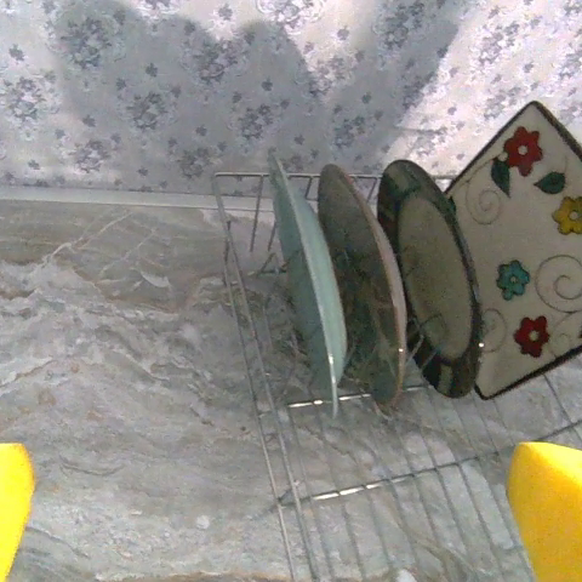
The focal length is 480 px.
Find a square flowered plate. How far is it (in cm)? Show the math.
Pixel: (554, 237)
Edges: (529, 105), (568, 356)
Apparent span = sqrt((568 - 529)^2 + (356 - 105)^2) = 254 px
True span ≈ 23.0 cm
Depth = focal length * true span / apparent span = 480 * 23.0 / 254 = 43.5 cm
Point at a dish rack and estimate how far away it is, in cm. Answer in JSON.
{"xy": [382, 494], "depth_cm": 43.4}
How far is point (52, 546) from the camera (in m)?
0.35
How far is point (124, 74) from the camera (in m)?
0.45
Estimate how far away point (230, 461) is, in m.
0.41
